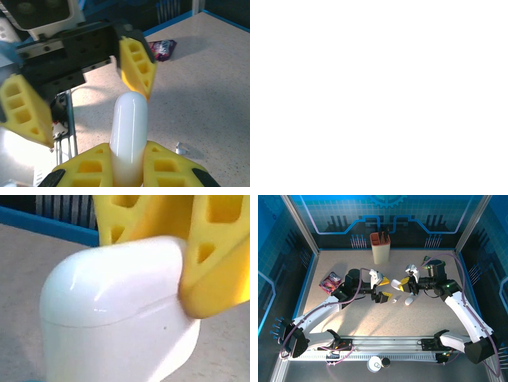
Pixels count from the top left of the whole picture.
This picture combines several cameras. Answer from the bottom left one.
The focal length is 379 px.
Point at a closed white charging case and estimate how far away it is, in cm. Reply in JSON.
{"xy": [116, 327], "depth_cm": 8.9}
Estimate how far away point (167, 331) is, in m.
0.10
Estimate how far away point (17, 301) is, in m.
0.54
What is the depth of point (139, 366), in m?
0.10
